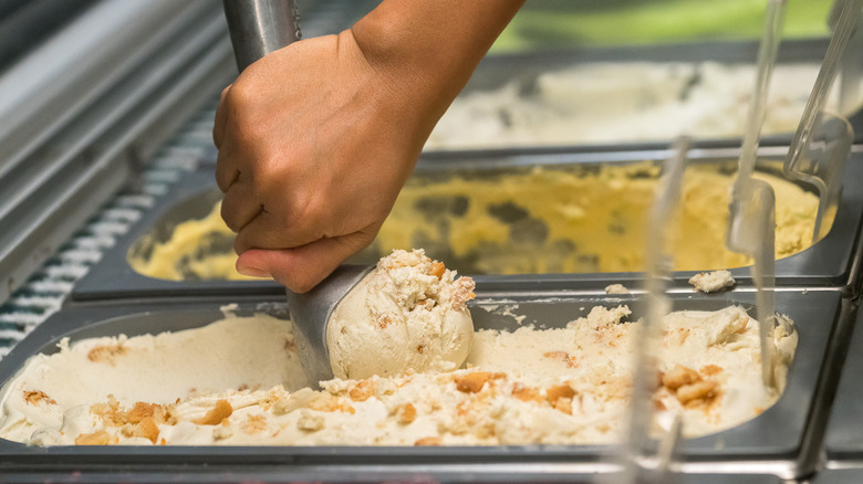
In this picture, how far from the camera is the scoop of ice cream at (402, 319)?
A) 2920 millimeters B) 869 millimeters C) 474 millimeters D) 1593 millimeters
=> C
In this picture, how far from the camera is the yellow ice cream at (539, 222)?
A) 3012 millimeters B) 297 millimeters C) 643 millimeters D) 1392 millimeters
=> C
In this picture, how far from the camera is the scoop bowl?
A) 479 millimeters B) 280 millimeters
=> A
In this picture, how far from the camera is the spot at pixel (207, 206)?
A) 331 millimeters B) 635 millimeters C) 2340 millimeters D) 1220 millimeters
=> B
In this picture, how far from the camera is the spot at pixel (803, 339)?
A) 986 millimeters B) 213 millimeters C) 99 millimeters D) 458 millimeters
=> D
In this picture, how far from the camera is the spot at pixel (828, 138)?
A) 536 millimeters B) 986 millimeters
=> A
